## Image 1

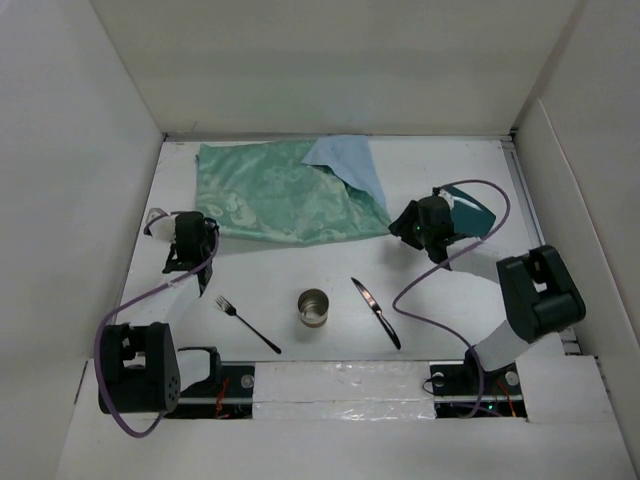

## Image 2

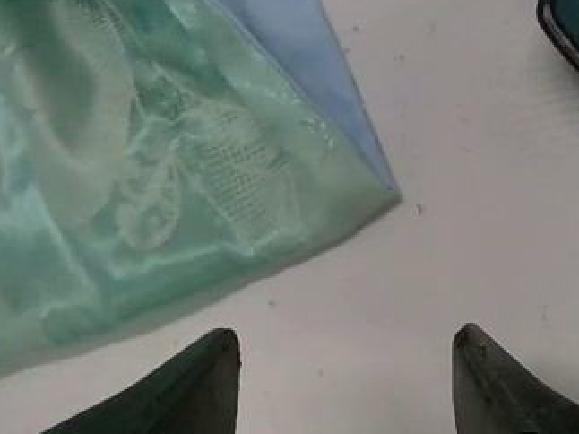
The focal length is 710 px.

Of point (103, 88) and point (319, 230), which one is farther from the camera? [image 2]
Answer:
I think point (103, 88).
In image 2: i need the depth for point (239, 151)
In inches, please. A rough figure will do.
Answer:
It's roughly 9 in from the lens.
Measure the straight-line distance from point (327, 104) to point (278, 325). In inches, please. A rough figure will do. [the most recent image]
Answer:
Roughly 3 in in a straight line.
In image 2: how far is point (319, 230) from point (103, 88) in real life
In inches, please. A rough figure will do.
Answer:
Close to 4 in.
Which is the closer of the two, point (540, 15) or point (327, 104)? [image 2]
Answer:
I'd say point (540, 15).
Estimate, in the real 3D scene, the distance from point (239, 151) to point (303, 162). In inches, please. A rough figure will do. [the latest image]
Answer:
Best guess: 1 in.
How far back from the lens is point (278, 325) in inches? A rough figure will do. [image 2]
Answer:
9 in, roughly.
